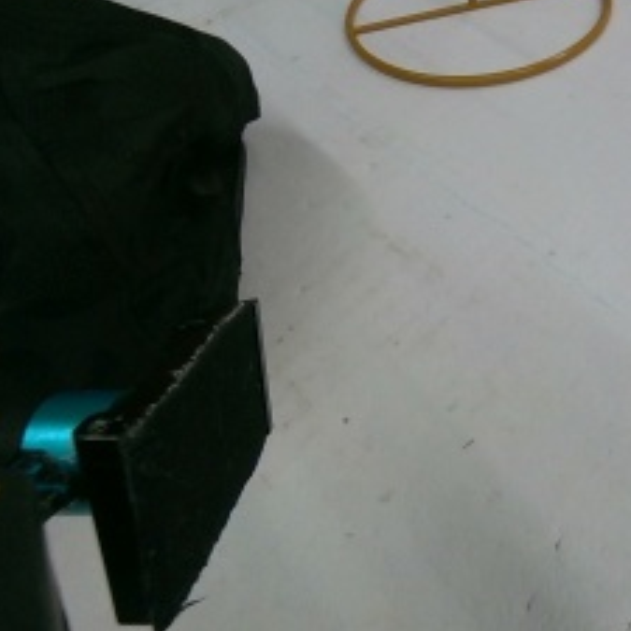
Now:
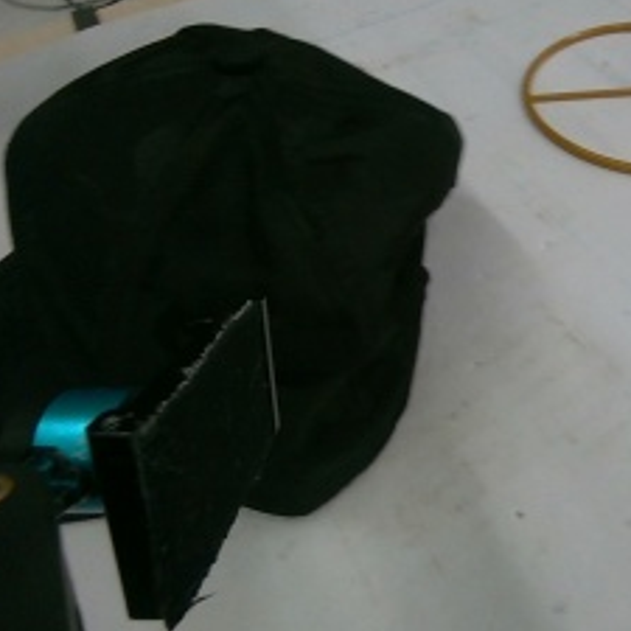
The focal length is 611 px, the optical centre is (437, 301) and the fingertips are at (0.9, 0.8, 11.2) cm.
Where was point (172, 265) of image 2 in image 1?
out of view
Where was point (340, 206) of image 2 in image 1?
[79, 130]
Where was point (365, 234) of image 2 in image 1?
[111, 155]
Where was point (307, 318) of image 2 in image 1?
[53, 247]
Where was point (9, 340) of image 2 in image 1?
out of view
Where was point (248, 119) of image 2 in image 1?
out of view
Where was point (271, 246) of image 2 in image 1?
out of view
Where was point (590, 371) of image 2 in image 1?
[412, 276]
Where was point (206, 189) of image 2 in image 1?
out of view
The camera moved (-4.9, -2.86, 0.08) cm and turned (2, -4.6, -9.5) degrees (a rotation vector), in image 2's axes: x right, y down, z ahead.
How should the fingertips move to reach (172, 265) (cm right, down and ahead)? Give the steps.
Match in image 1: out of view, so can't triangulate
Estimated depth ≈ 16.7 cm
Right of the camera = (x - centre x) * depth / focal length = (172 - 437) * 16.7 / 611 = -7.2 cm
Down from the camera = (y - centre y) * depth / focal length = (265 - 301) * 16.7 / 611 = -1.0 cm
Offset = (right, down, depth) - fingertips = (-7.2, -1.0, 16.7) - (0.9, 0.8, 11.2) = (-8.1, -1.8, 5.5) cm
Between the fingers? no
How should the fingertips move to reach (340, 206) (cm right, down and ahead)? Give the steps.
Match in image 1: (79, 130)
Lens distortion: small
With the camera's turn undone = (79, 130) rotated by (-2, 4.6, 9.5) degrees = (174, 109)
Shift in x = 174 - 340 = -166 px
Pixels from centre = 174 - 437 = -263 px
Depth = (focal length * move right - pixels from centre * move ahead) / shift = (611 * (-4.9) - (-263) * 0.08) / (-166) = (-2993.9 - (-21.04)) / (-166) = -2972.86 / (-166) = 17.9 cm
Right of the camera = (x - centre x) * depth / focal length = (340 - 437) * 17.9 / 611 = -2.8 cm
Down from the camera = (y - centre y) * depth / focal length = (206 - 301) * 17.9 / 611 = -2.8 cm
Offset = (right, down, depth) - fingertips = (-2.8, -2.8, 17.9) - (0.9, 0.8, 11.2) = (-3.7, -3.6, 6.7) cm
Between the fingers? no
